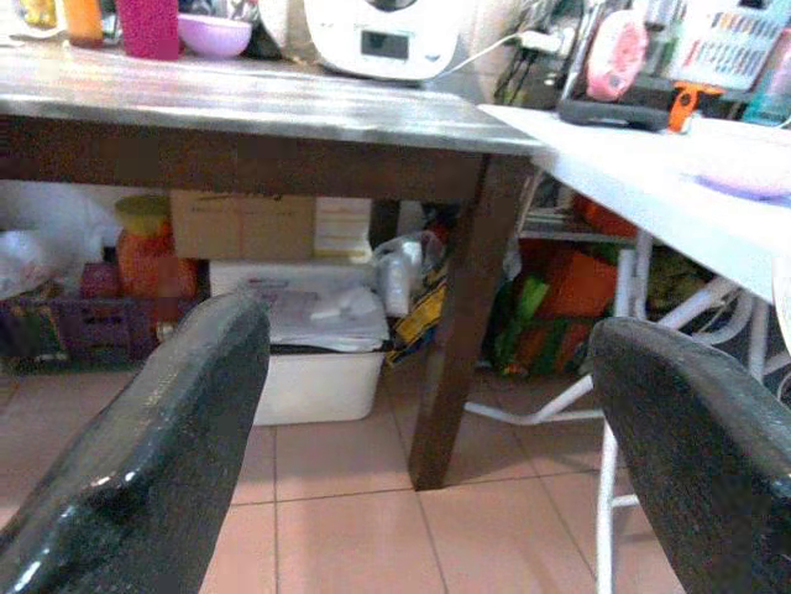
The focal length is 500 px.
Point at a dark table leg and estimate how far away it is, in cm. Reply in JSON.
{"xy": [487, 222], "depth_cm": 71.9}
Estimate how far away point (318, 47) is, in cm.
90.6
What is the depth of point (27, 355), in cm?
114.2
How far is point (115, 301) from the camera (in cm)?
112.0
